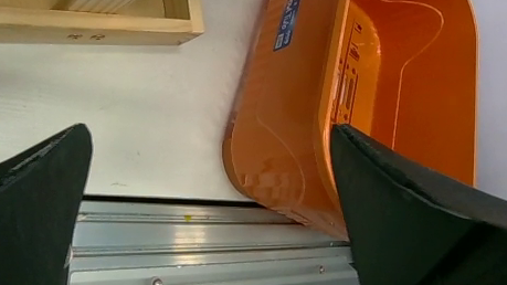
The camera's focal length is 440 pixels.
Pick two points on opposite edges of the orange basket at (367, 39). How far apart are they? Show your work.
Physical size ≈ 29.9 cm
Opposite edges: (257, 37), (475, 100)
Size in the image = √((475 - 257)² + (100 - 37)²) = 227 px
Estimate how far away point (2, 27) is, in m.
0.33
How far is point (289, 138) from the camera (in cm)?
40.0
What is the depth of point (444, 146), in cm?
55.8
